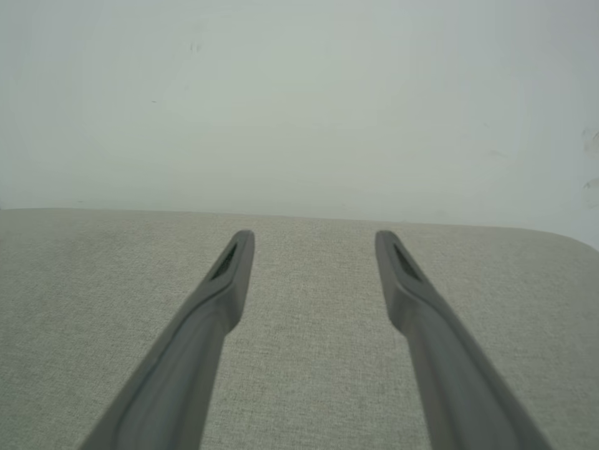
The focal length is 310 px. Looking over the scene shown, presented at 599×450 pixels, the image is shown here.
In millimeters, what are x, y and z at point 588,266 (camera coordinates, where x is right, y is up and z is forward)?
(372, -54, 365)

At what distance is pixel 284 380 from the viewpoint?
24.2 centimetres

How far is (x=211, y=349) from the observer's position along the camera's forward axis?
0.241 feet

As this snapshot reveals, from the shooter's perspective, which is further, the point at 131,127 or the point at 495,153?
the point at 131,127

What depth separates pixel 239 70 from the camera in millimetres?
543

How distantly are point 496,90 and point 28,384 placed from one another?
71.4 cm

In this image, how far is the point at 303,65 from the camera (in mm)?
523

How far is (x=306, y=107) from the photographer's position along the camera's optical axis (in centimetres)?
55.5

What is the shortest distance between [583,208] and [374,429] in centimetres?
65.2

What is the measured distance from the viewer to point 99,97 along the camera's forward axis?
23.86 inches

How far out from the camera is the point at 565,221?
0.586m

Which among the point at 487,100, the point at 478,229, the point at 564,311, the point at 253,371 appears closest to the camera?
the point at 253,371

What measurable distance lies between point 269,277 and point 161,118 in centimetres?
44.7

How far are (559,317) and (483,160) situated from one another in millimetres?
351

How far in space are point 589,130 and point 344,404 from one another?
638 millimetres

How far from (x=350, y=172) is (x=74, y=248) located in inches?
18.44

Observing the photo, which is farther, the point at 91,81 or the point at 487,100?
the point at 91,81

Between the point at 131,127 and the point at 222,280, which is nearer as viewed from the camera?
the point at 222,280

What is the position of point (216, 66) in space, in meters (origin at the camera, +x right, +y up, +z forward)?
(-0.150, 0.286, 0.545)

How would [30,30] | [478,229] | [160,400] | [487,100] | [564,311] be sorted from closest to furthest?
1. [160,400]
2. [564,311]
3. [478,229]
4. [487,100]
5. [30,30]

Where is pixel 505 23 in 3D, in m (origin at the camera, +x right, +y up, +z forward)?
(0.327, 0.320, 0.451)

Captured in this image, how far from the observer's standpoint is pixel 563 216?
0.581 m

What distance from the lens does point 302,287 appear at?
330 mm
